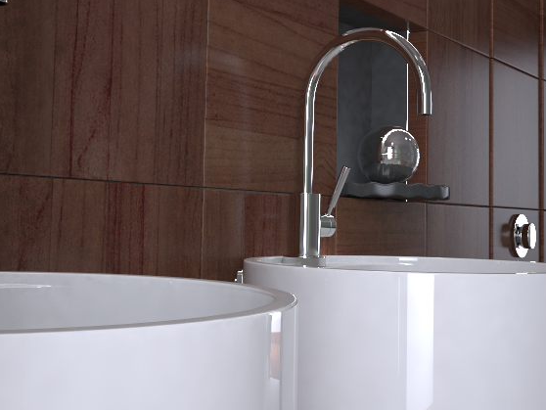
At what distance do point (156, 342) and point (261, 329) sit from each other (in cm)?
8

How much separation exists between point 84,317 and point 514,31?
1485 millimetres

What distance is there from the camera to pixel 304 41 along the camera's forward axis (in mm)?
1241

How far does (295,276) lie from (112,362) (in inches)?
21.5

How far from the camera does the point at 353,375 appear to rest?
0.87 meters

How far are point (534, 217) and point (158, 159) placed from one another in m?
1.30

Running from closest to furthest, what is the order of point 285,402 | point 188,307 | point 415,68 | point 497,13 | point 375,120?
point 285,402 → point 188,307 → point 415,68 → point 375,120 → point 497,13

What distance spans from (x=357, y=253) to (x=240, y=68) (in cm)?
40

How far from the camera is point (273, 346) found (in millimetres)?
466

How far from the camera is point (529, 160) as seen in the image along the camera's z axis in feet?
6.65

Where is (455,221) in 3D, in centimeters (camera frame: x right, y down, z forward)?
(35, 3, 168)

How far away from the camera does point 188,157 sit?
1034mm

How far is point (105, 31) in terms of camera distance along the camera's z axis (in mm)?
920

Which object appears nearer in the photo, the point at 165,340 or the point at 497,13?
the point at 165,340

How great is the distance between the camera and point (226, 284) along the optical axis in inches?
25.9

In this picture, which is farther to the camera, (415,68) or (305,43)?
(305,43)

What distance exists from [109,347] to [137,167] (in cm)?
60

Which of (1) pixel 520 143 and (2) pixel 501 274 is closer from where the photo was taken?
(2) pixel 501 274

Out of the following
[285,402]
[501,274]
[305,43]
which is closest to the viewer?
[285,402]

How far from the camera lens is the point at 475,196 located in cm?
176

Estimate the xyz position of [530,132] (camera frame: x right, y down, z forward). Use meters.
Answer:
(0.61, -0.17, 2.03)

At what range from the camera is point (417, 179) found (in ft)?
5.20

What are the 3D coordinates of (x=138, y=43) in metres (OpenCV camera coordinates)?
(-0.15, -0.18, 0.96)
